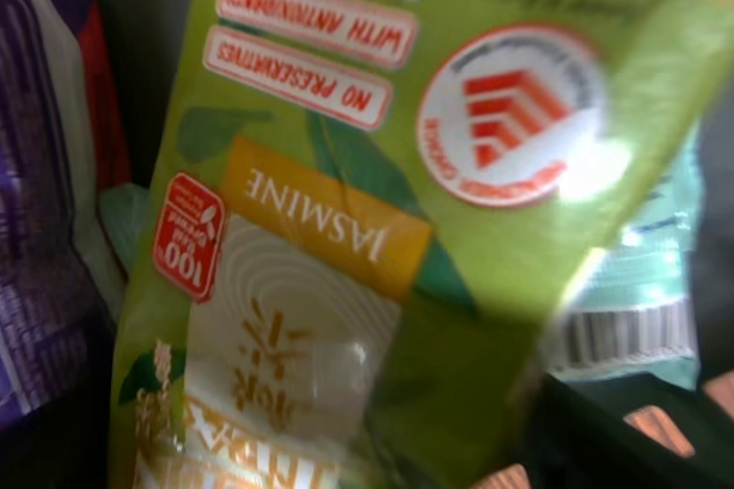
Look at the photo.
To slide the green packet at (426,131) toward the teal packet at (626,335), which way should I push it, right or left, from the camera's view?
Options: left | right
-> right
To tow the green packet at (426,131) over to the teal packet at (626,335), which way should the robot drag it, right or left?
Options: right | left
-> right
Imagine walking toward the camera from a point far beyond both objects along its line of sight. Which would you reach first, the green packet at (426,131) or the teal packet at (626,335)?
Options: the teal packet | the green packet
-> the teal packet
